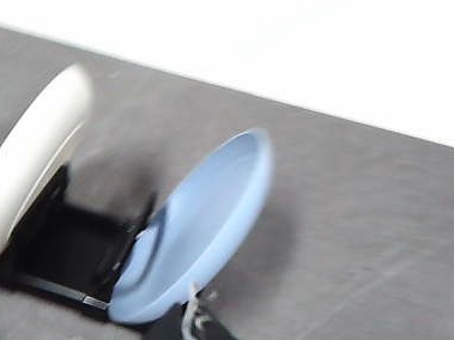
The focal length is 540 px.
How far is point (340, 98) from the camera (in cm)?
77.1
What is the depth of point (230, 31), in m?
0.750
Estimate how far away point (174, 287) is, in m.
0.364
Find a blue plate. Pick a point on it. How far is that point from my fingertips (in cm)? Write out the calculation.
Where the fingertips would meet: pixel (189, 316), depth ≈ 13.4 cm
Blue plate: pixel (211, 211), depth ≈ 49.4 cm
Ahead = object depth − fingertip depth = 49.4 − 13.4 = 36.0 cm
Right of the fingertips ≈ 1.9 cm
Down from the fingertips ≈ -2.7 cm
Distance = √(ahead² + right² + down²) = √(36.0² + 1.9² + (-2.7)²) = 36.2 cm
